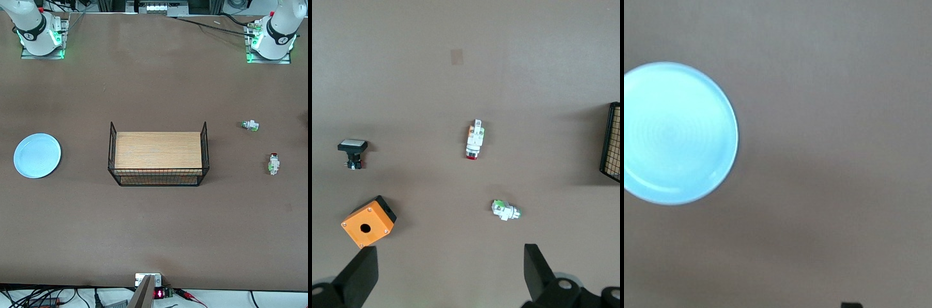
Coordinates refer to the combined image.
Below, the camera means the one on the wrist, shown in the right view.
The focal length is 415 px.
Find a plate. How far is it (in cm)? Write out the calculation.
Pixel: (667, 134)
Endpoints: (667, 62), (667, 204)
Size in the image = 204 - 62 = 142 px
Physical size ≈ 19.0 cm
Depth = focal length × physical size / size in the image = 415 × 19.0 / 142 = 55.5 cm
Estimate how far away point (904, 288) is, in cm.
59.5
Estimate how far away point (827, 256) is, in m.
0.588
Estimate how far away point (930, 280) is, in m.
0.591
